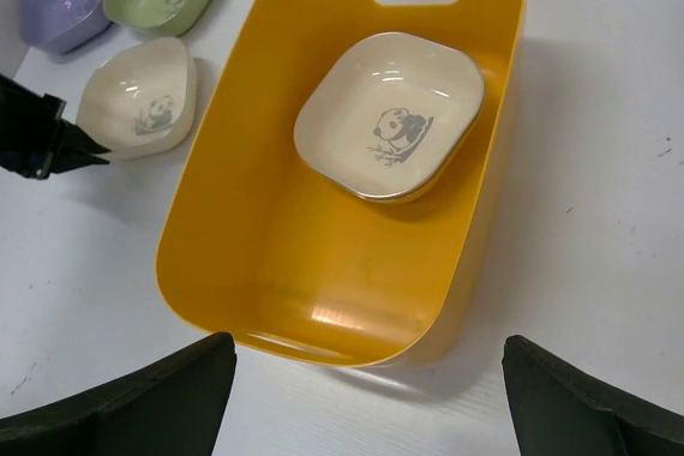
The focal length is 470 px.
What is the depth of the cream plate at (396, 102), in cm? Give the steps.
Physical span ≈ 14.4 cm
Edges: (341, 184), (434, 43)
Span in the image = sqrt((434 - 341)^2 + (184 - 43)^2) = 169 px
Distance from the camera = focal length * physical span / span in the image = 470 * 14.4 / 169 = 40.0 cm
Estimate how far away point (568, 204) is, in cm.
36.1
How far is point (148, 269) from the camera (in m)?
0.47
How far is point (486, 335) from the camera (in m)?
0.35
